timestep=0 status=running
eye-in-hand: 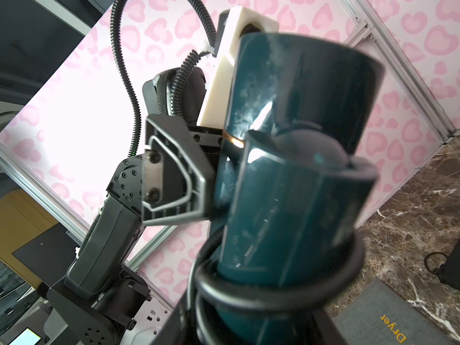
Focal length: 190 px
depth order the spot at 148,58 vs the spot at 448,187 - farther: The spot at 148,58
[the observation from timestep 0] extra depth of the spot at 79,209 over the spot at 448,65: 218 mm
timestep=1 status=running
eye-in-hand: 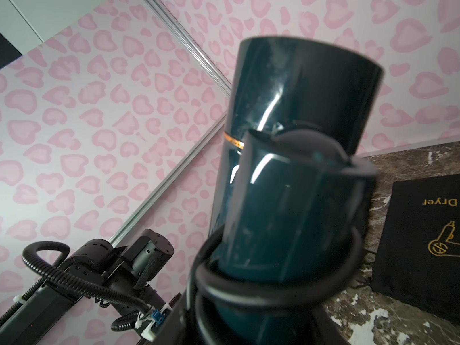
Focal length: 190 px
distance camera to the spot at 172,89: 774 mm
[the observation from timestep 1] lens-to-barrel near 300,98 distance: 53 mm
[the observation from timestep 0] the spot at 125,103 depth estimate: 619 mm
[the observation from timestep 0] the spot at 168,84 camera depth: 203 mm
